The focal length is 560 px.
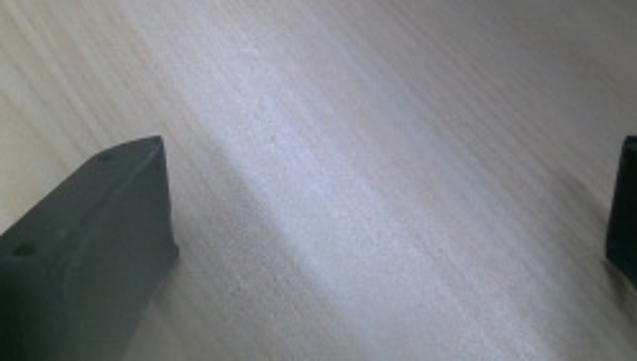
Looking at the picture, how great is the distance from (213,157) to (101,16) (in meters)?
0.048

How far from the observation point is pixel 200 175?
0.111m

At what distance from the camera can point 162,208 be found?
8.7 centimetres

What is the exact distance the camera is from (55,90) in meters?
0.121

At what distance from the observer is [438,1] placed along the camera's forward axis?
126 millimetres

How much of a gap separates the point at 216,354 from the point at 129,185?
1.46 inches

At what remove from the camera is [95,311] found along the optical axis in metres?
0.067

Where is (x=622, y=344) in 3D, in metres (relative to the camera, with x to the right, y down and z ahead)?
(0.051, 0.028, 0.094)

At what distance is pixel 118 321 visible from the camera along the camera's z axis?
7.4 centimetres

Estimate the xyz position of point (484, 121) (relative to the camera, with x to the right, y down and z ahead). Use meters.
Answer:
(0.034, -0.012, 0.112)

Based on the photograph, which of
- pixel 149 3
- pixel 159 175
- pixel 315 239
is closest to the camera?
pixel 159 175

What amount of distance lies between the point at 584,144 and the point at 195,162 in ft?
0.256

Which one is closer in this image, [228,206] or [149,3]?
[228,206]

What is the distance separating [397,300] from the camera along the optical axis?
99 mm

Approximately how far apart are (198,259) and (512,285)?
57 mm

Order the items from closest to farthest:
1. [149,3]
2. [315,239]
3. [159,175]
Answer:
1. [159,175]
2. [315,239]
3. [149,3]

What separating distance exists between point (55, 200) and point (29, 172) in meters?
0.050

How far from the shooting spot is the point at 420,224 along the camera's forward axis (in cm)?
10.5

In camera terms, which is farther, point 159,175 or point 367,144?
point 367,144

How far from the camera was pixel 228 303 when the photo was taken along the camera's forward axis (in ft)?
0.330

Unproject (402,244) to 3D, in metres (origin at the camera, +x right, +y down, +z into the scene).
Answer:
(0.016, 0.012, 0.103)

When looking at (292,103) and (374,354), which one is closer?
(374,354)
